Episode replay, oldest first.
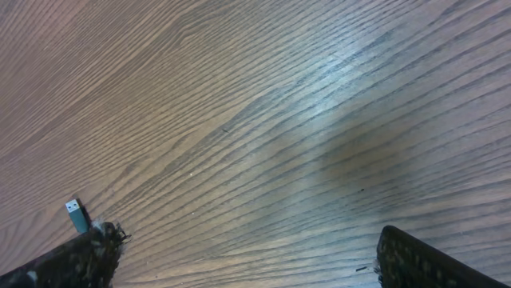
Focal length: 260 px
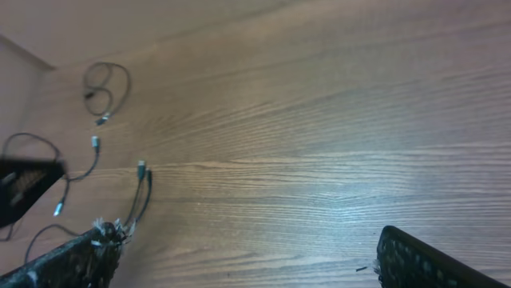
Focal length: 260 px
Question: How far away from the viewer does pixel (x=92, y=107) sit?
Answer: 738 millimeters

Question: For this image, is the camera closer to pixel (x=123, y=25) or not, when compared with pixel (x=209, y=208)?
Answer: no

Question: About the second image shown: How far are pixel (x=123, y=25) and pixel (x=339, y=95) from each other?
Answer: 605 millimeters

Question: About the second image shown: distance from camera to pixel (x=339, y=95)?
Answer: 472 millimeters

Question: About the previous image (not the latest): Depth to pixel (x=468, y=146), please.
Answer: 174 millimeters

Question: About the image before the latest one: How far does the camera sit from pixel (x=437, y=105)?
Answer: 178 millimeters

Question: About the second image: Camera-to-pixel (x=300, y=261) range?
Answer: 397 millimeters

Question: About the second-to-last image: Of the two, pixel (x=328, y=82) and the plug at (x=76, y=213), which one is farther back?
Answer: the plug at (x=76, y=213)

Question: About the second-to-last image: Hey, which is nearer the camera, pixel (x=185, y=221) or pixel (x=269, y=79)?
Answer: pixel (x=269, y=79)

